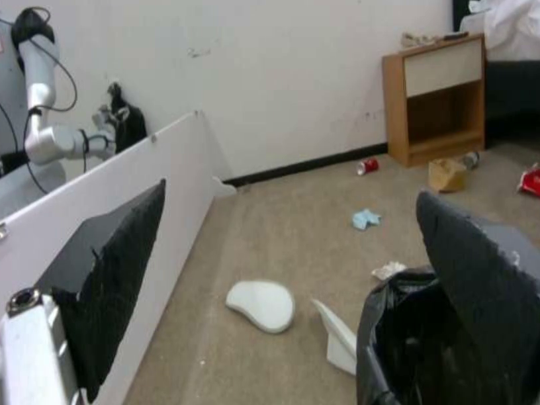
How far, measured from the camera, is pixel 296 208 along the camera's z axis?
1.540m

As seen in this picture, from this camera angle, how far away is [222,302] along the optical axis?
3.409 ft

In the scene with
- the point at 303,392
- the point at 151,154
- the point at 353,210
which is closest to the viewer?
the point at 303,392

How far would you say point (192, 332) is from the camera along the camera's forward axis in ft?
3.094

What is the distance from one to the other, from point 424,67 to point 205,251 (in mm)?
1239

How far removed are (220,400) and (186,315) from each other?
0.332 metres

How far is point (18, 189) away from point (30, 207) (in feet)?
2.100

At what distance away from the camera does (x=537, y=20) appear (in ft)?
4.003

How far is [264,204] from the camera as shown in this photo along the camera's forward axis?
5.502ft

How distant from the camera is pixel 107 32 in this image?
186.2 cm

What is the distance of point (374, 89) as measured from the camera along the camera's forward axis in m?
1.898

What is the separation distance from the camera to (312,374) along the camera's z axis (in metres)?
0.734

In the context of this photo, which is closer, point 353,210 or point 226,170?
point 353,210

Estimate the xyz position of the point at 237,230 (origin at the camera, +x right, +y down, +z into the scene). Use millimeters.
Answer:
(-147, 96, 1477)

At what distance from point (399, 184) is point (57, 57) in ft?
4.852

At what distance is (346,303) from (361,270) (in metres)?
0.148

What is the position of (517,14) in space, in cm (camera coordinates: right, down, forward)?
(101.3, -57.7, 132.0)

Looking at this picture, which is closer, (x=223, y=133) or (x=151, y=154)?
(x=151, y=154)

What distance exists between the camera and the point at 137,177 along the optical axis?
0.977 metres

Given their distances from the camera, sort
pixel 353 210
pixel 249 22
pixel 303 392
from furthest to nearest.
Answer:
1. pixel 249 22
2. pixel 353 210
3. pixel 303 392

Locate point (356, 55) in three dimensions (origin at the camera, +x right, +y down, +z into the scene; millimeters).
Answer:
(499, -636, 1862)

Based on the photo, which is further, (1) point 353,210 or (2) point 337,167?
(2) point 337,167

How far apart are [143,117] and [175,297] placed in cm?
112.6
